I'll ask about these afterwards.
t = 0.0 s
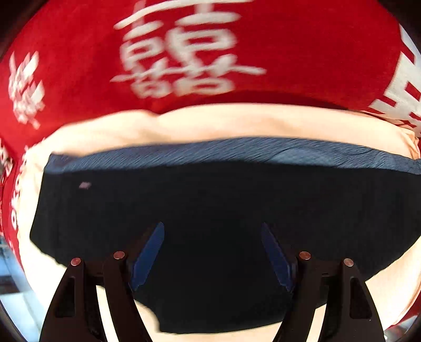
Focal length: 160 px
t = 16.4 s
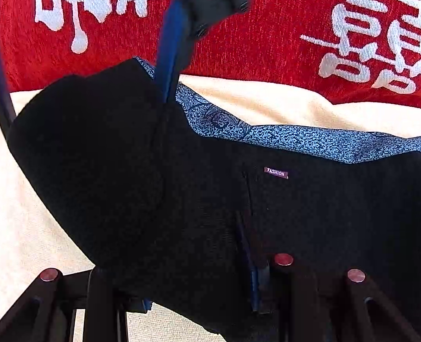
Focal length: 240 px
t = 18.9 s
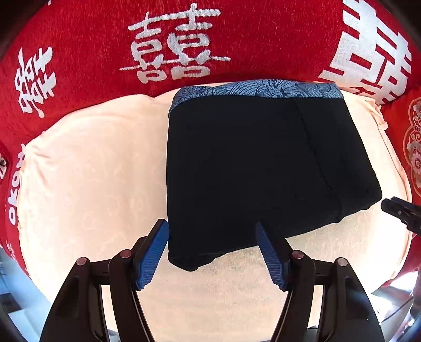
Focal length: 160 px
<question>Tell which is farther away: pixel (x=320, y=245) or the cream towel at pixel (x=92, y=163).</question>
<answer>The cream towel at pixel (x=92, y=163)</answer>
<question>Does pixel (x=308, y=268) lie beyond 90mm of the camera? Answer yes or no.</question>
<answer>No</answer>
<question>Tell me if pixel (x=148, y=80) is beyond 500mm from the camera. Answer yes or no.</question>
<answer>No</answer>
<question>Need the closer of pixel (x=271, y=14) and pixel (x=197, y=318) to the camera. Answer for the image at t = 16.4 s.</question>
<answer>Pixel (x=197, y=318)</answer>
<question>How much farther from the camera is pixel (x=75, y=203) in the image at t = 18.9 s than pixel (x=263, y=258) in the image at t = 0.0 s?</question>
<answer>84mm</answer>
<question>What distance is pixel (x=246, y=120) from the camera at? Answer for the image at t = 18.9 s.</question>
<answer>162mm</answer>
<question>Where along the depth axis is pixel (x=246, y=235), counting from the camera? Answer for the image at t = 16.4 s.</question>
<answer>99mm</answer>
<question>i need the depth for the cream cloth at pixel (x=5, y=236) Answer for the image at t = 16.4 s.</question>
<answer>171mm</answer>
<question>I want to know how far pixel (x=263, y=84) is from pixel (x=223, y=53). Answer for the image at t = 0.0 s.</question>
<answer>57mm</answer>
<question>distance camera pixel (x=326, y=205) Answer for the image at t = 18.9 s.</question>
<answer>128mm</answer>
